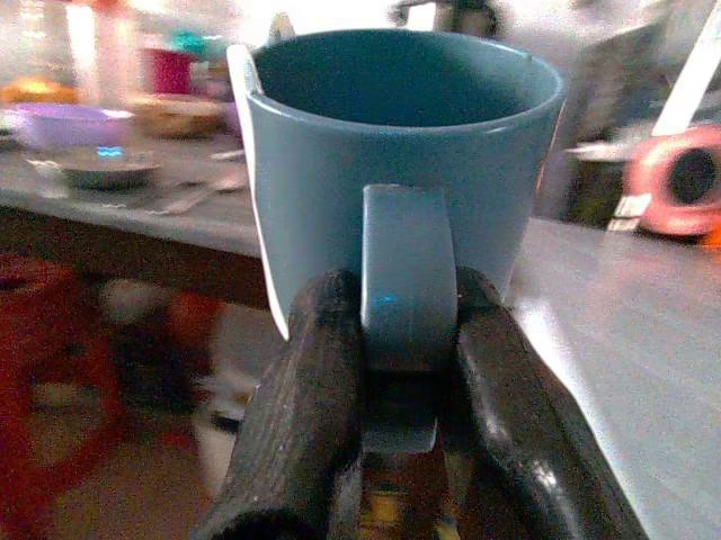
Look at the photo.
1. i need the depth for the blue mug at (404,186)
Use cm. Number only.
8.4
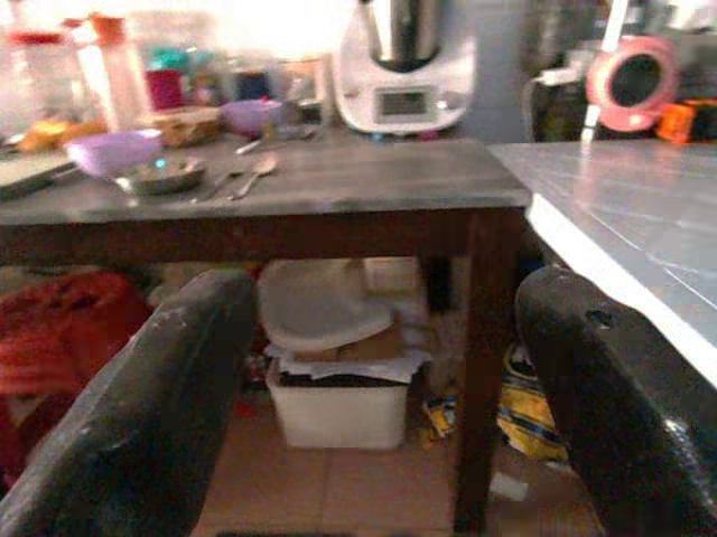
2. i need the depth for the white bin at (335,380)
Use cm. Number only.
100.3
